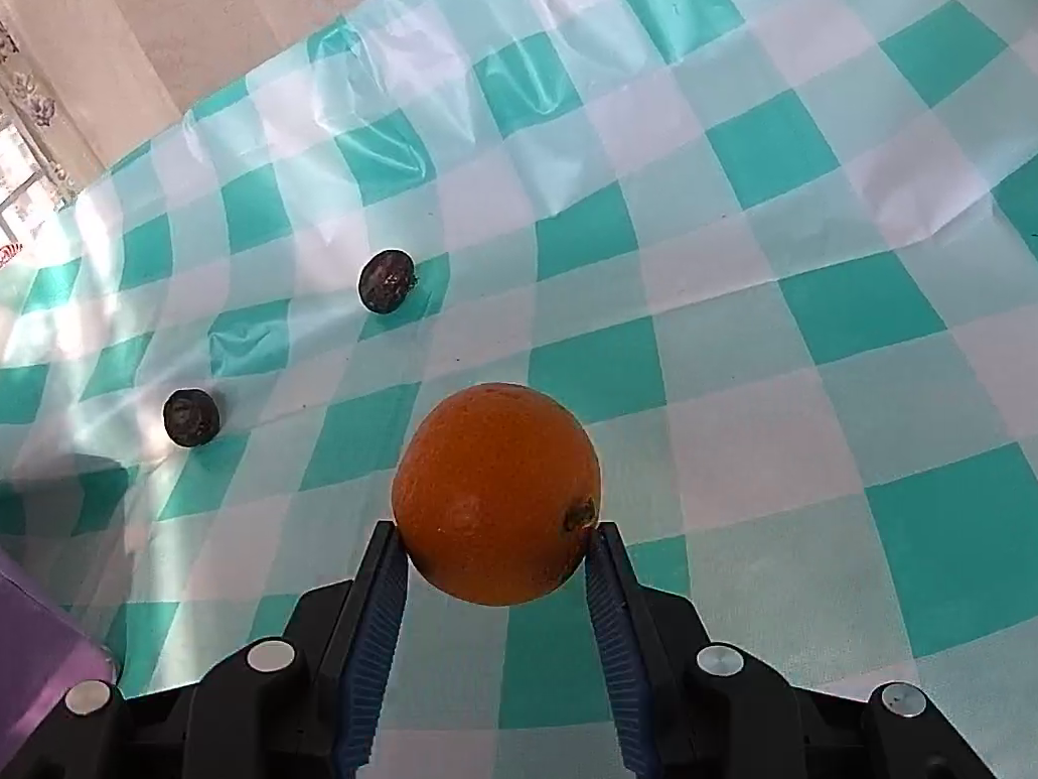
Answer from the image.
camera to the teal-and-white checked plastic cloth seen at (882, 204) distance pls
Answer in a sentence. -> It's 23.1 centimeters away.
the orange fruit seen at (495, 486), width
Tell me briefly. -> Around 3.8 centimeters across.
Depth reading at the orange fruit seen at (495, 486)? Tell me briefly. -> Estimated at 10.8 centimeters.
